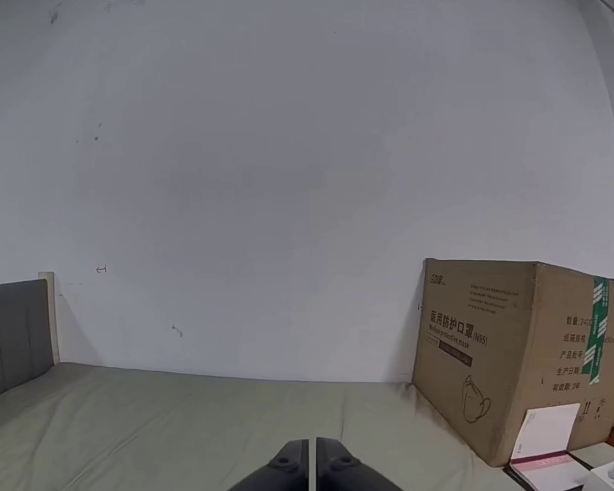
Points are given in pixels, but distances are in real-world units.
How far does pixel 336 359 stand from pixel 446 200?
75.7cm

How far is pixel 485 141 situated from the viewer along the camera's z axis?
118.6 cm

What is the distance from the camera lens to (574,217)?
47.60 inches

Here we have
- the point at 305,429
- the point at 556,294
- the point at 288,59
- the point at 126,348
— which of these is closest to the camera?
the point at 556,294

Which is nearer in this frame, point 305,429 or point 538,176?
point 305,429

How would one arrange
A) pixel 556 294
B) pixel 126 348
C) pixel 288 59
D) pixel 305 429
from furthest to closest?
pixel 288 59, pixel 126 348, pixel 305 429, pixel 556 294

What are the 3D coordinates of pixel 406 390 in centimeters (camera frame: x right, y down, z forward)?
(37.1, 51.7, 102.7)

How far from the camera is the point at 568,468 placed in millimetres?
449

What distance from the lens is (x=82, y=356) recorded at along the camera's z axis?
104.1cm

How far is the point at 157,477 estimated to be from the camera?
45.4 cm

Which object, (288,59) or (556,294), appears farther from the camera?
(288,59)

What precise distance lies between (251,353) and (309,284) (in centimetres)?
33.3

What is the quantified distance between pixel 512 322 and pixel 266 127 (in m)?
1.017

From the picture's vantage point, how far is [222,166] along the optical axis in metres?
1.126

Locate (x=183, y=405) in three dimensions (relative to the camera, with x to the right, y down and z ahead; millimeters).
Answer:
(-370, 453, 792)

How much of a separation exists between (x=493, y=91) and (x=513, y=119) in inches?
5.96

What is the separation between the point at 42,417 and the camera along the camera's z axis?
1.852ft

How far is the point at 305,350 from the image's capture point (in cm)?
111.5

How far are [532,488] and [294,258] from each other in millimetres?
999

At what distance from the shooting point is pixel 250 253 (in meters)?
1.119

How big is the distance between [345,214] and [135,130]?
892 millimetres

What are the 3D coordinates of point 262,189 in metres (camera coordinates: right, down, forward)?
(-0.158, -0.205, 1.133)
